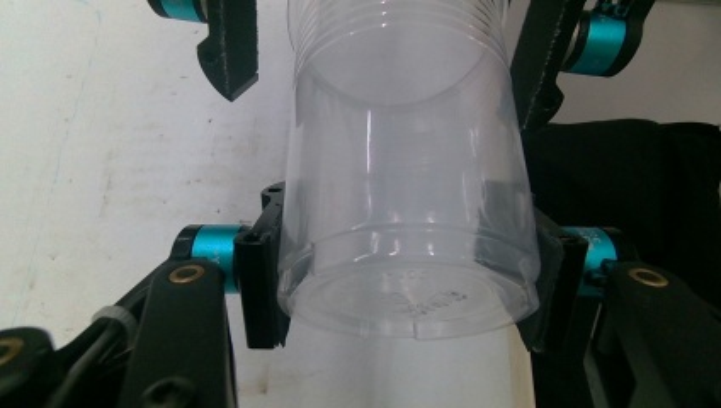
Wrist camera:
[request] Find the distance between the bottom disc seen at (408, 294) and the camera. (in centimetres)
[reply] 8.0 cm
[request] How far is the point at (556, 281) from me, looking through this camera (centimetres)?
[reply] 8.0 cm
[request] How much farther into the scene does the point at (65, 84) lie than the point at (80, 303) (centimetres)?
[reply] 5.0 cm
[request] From where the camera is, is the point at (128, 213) the more distant one compared to the point at (381, 203)?
[reply] yes
[request] Which is the more distant of the point at (351, 226) and the point at (198, 68)?
[reply] the point at (198, 68)
[request] distance from the point at (351, 226) to the bottom disc seen at (408, 294) (centimetres)?
[reply] 2.0 cm
